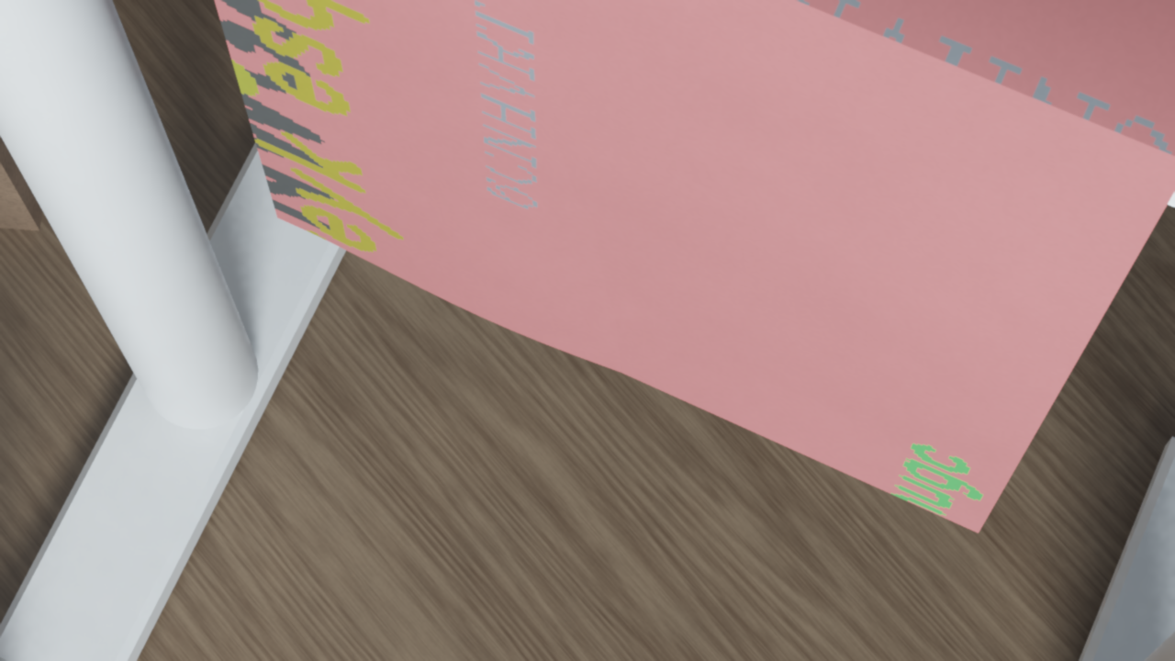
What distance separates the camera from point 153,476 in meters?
0.615

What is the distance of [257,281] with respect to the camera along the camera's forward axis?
0.629 metres

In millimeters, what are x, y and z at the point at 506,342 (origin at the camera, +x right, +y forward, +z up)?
(-19, 637, -3)

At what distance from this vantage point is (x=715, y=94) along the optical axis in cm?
29.5

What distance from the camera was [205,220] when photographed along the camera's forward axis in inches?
25.45

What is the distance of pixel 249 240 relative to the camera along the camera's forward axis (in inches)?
24.89

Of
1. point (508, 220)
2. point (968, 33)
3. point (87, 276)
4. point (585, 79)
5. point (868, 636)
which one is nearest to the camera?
point (968, 33)

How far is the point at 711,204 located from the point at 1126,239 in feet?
0.194

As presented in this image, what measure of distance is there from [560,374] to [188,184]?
0.102 meters

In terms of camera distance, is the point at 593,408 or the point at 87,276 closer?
the point at 87,276

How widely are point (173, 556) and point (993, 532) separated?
0.189 meters

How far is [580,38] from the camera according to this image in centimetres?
29.7

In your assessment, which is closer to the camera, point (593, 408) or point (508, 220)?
point (508, 220)

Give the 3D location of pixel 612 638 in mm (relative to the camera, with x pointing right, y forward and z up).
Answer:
(6, 615, -71)

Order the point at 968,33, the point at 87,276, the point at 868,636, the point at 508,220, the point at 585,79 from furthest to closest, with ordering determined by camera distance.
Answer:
the point at 868,636 > the point at 87,276 > the point at 508,220 > the point at 585,79 > the point at 968,33

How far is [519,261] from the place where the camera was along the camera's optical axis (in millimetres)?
373

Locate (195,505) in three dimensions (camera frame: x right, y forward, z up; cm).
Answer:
(-9.0, 61.3, -4.0)

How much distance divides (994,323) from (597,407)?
317mm

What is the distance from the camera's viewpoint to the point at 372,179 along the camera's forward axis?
0.371 meters

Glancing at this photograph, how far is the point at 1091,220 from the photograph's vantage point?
28.2 centimetres

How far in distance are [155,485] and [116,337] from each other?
6.1 cm

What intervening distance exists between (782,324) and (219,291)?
232 mm

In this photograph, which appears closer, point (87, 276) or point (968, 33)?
point (968, 33)
